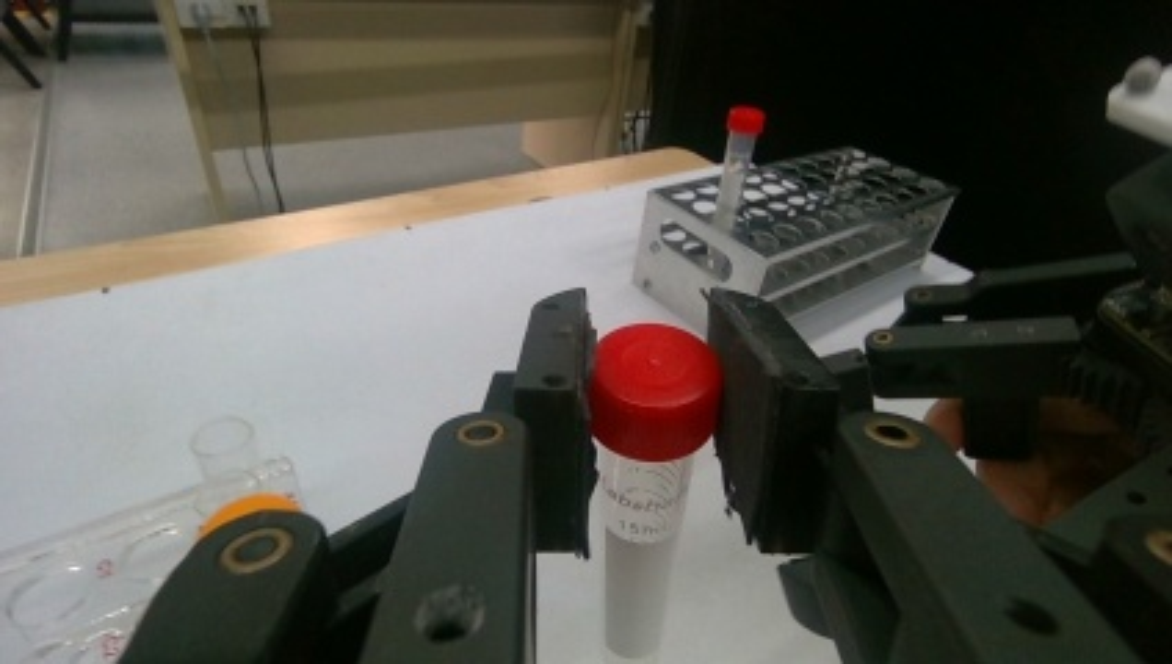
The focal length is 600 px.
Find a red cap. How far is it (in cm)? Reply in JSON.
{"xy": [656, 369], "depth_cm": 9.4}
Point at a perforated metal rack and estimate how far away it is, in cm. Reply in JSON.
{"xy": [841, 214], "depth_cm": 40.6}
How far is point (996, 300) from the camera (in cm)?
16.7
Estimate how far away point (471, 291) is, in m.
0.42
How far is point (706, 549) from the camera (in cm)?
27.0
